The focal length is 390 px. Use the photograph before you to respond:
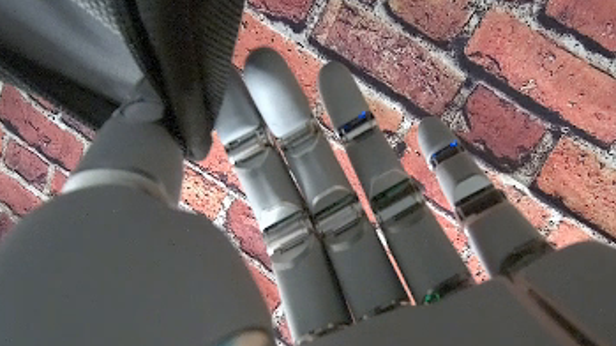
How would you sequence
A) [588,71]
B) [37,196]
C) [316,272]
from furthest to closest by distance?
1. [37,196]
2. [588,71]
3. [316,272]

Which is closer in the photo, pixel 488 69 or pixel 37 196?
pixel 488 69

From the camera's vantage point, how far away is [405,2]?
17.65 inches

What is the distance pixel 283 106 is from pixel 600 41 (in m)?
0.412

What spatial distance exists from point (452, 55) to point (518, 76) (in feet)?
0.236

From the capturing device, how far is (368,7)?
461 millimetres

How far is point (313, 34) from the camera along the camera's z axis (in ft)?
1.576

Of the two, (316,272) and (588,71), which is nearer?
(316,272)

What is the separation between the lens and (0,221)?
0.722 m

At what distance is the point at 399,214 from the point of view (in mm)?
120

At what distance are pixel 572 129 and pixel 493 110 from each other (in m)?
0.083

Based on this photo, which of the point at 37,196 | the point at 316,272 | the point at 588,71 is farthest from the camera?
the point at 37,196

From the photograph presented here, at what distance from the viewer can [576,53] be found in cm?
40.0

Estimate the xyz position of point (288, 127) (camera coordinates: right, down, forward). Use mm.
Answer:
(-6, -13, 135)

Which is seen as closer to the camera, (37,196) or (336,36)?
(336,36)

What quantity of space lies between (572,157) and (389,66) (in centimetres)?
21.8

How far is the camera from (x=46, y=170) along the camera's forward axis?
664 mm

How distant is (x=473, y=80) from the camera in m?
0.430

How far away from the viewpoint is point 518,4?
16.31 inches

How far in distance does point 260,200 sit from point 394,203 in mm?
44

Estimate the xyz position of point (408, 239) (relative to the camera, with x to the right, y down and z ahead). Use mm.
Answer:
(31, 19, 116)

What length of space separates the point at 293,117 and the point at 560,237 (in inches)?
15.76

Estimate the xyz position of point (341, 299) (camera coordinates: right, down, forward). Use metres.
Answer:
(0.010, 0.034, 0.111)
